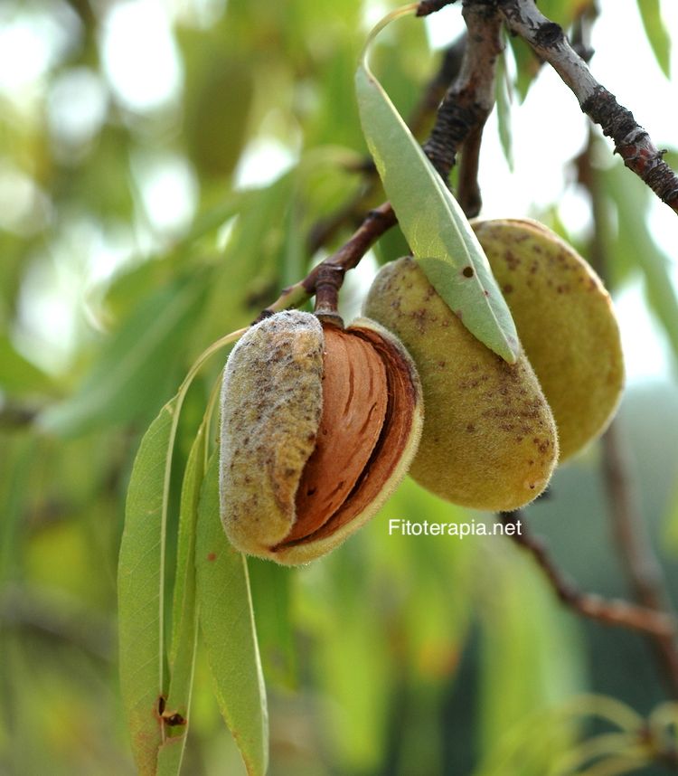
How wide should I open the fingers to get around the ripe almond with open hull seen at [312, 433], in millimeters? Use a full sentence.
To fit around the ripe almond with open hull seen at [312, 433], the fingers should spread 27 mm.

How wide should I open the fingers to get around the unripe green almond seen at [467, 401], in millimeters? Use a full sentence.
To fit around the unripe green almond seen at [467, 401], the fingers should spread 23 mm.

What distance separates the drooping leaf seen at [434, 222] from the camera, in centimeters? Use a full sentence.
The drooping leaf seen at [434, 222] lies at roughly 22.1 cm from the camera.

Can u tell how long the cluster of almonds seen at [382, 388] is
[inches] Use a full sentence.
The true length of the cluster of almonds seen at [382, 388], not its pixel size, is 2.4 in.

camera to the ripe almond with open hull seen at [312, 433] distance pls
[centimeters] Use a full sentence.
Along the camera's viewing axis, the ripe almond with open hull seen at [312, 433] is 20.7 cm out.

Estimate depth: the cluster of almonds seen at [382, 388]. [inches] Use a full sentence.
The z-distance from the camera to the cluster of almonds seen at [382, 388] is 8.6 in.

